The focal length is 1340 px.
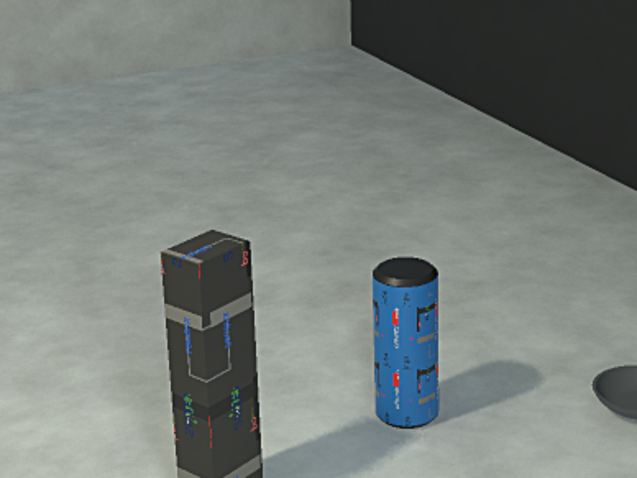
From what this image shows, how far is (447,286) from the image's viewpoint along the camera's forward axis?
53.85 inches

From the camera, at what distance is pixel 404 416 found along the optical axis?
1.103 metres

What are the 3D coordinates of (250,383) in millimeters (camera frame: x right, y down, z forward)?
(-50, 106, 996)

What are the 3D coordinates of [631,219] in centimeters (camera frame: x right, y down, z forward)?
(35.5, -2.2, 151.9)

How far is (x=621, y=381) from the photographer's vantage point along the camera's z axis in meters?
1.153

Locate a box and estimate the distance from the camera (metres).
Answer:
(212, 370), 0.960 metres

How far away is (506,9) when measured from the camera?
1801 millimetres

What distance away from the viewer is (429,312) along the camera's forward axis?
1075 mm

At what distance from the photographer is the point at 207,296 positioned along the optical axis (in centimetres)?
93.8

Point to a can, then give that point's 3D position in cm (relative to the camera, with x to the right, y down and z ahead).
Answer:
(406, 342), at (7.0, 8.3, 107.8)

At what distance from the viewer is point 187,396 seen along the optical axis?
97.7 centimetres

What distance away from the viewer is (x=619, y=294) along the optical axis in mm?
1336
